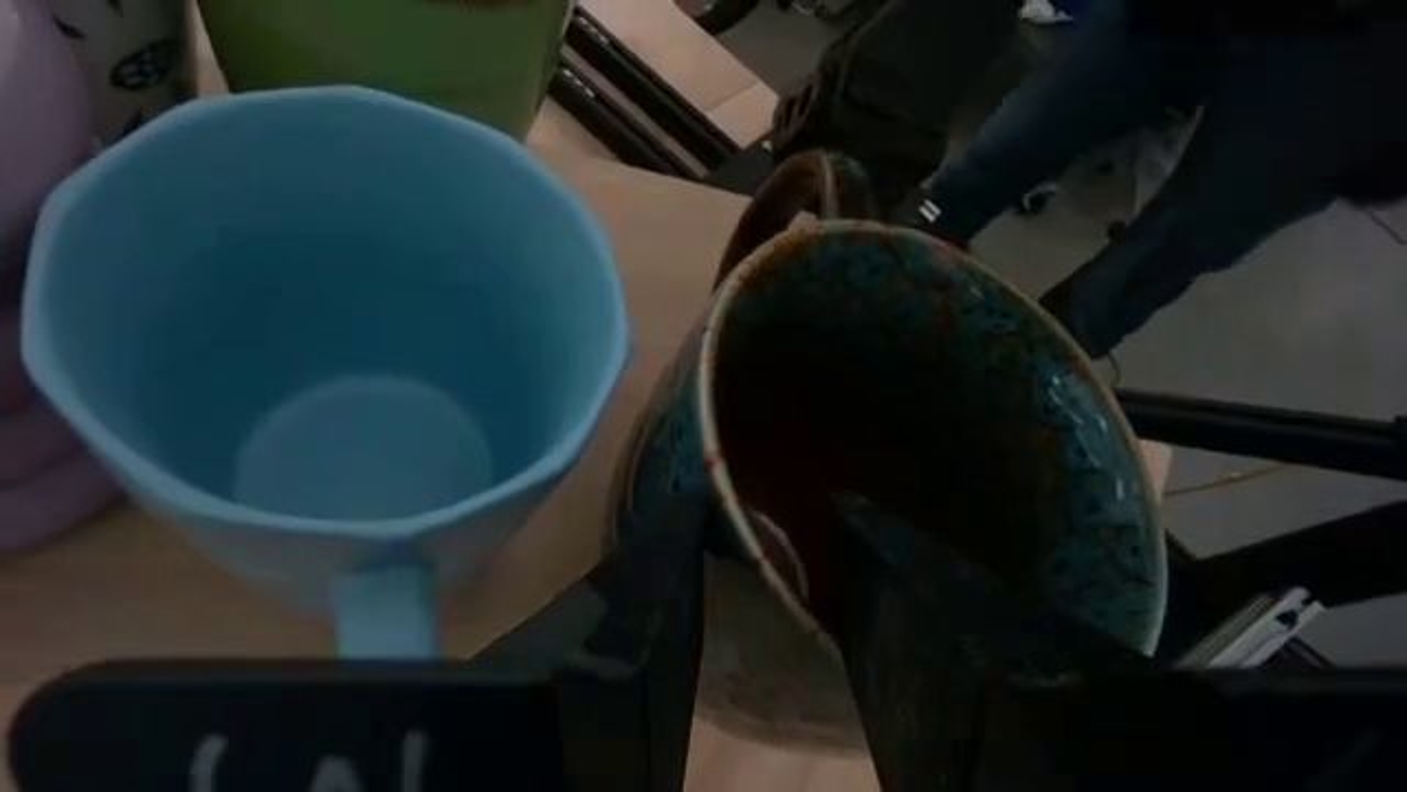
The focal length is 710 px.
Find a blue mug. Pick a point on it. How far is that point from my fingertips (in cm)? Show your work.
Where the fingertips would meet: pixel (774, 527), depth ≈ 11.0 cm
Blue mug: pixel (308, 331), depth ≈ 16.8 cm
Forward = object depth - fingertip depth = 16.8 - 11.0 = 5.8 cm
Right of the fingertips ≈ -10.5 cm
Down from the fingertips ≈ -3.6 cm
Total distance = √(forward² + right² + down²) = √(5.8² + (-10.5)² + (-3.6)²) = 12.5 cm
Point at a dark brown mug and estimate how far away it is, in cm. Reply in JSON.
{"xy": [924, 441], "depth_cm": 18.4}
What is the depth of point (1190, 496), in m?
1.920
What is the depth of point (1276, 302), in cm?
267.0
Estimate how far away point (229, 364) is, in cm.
15.5
